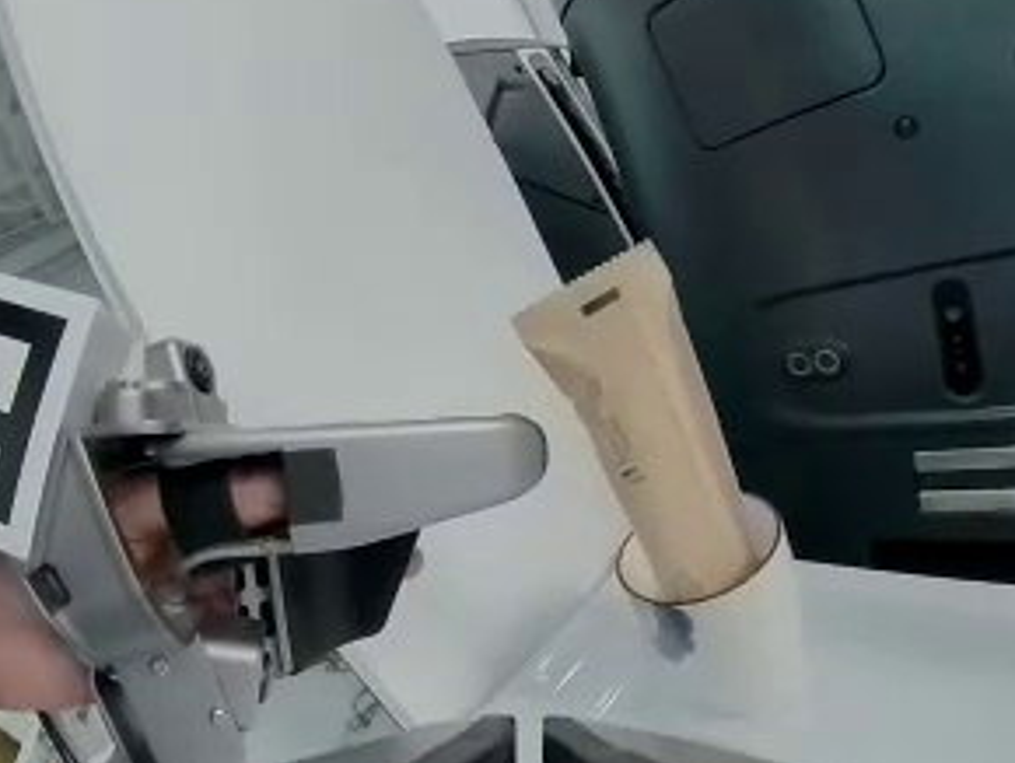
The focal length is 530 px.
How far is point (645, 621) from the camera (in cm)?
22.8
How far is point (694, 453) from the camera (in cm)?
17.1
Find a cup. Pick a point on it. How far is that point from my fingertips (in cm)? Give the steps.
Where the fingertips would meet: at (495, 707), depth ≈ 10.7 cm
Cup: at (715, 589), depth ≈ 20.6 cm
Forward = object depth - fingertip depth = 20.6 - 10.7 = 9.9 cm
Right of the fingertips ≈ 8.4 cm
Down from the fingertips ≈ 0.1 cm
Total distance = √(forward² + right² + down²) = √(9.9² + 8.4² + 0.1²) = 13.0 cm
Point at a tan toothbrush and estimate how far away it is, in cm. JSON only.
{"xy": [645, 428], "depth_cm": 16.4}
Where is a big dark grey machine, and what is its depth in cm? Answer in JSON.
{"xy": [943, 85], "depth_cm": 24.6}
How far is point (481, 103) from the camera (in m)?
0.653
